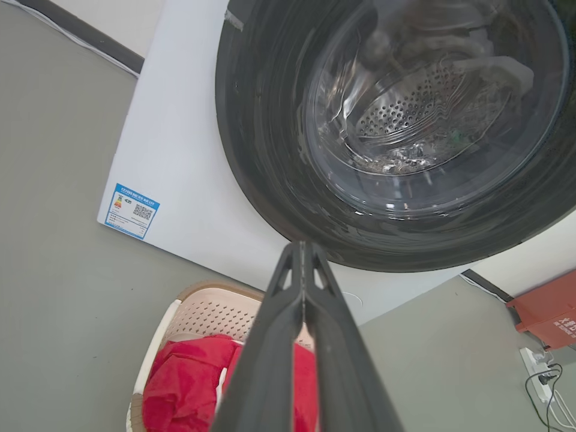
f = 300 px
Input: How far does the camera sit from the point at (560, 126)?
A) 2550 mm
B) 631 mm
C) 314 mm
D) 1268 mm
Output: C
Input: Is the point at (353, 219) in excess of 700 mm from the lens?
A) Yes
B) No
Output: B
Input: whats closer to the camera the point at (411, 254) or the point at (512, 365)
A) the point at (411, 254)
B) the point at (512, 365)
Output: A
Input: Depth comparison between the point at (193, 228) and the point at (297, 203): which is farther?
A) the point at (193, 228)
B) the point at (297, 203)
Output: A
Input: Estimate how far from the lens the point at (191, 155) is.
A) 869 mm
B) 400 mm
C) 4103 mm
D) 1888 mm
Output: B
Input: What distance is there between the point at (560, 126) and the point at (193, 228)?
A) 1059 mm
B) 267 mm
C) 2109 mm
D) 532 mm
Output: D
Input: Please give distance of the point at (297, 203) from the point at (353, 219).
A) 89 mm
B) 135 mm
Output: A
